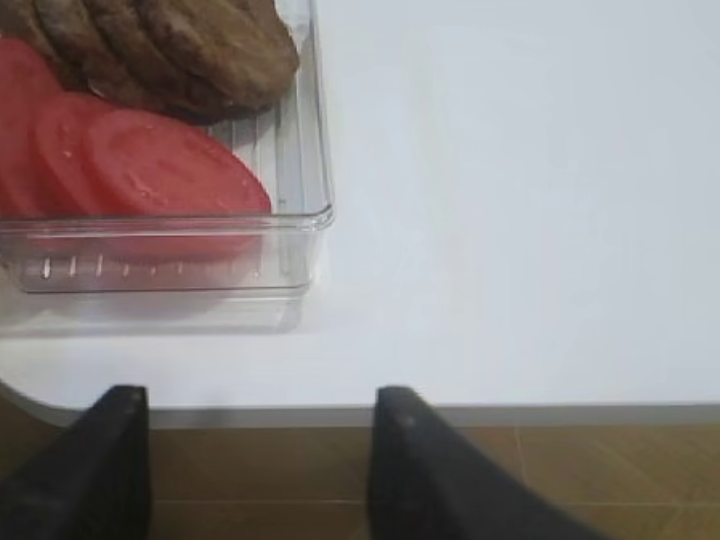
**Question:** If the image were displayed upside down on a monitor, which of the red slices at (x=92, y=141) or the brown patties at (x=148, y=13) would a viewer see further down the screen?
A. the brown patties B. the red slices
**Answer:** A

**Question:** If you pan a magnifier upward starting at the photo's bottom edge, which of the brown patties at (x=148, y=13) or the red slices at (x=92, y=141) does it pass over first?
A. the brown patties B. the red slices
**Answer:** B

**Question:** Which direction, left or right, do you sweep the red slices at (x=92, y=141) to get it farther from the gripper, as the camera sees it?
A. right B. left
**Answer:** B

